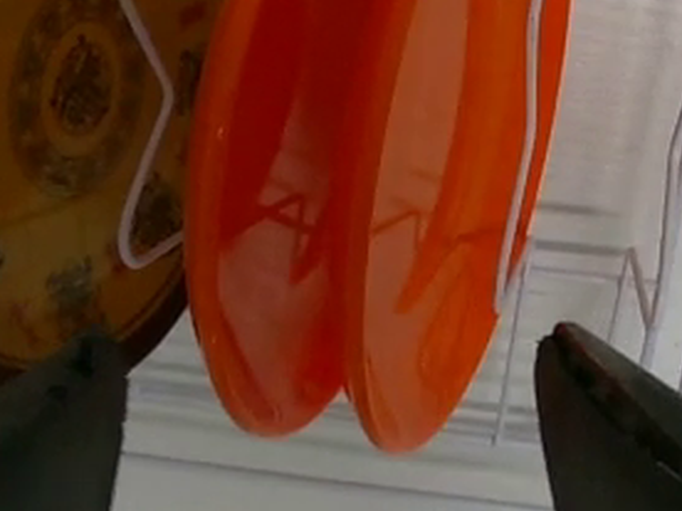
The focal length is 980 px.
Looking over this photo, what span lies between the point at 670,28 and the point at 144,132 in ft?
0.518

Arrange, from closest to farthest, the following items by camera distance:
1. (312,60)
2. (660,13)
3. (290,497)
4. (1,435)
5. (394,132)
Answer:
(1,435) < (394,132) < (312,60) < (660,13) < (290,497)

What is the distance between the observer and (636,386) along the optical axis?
11.4 cm

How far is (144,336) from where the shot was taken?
0.266 m

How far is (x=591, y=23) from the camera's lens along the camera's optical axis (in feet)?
0.945

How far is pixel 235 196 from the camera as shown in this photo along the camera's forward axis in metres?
0.177

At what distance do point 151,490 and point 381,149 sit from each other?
0.809ft

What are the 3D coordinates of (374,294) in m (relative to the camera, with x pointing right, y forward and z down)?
(0.006, 0.174, 0.007)

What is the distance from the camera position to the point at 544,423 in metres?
0.145

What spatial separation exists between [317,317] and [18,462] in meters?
0.116

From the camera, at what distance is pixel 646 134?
0.984ft

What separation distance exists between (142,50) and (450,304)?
0.105 m

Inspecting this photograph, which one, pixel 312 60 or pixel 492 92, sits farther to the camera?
pixel 492 92

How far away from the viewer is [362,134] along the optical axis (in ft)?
0.528

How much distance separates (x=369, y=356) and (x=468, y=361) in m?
0.064

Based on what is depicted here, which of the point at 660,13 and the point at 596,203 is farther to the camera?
the point at 596,203

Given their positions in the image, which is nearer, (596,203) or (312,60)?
(312,60)

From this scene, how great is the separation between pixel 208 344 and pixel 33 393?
2.98 inches

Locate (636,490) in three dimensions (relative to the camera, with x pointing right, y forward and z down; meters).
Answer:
(0.030, 0.101, 0.024)

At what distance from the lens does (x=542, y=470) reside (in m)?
0.351

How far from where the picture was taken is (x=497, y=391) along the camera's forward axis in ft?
1.113

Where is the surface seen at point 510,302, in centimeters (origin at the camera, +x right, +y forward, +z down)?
(5.6, 32.5, 1.5)

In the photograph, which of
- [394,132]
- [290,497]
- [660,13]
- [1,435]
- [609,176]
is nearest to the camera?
[1,435]
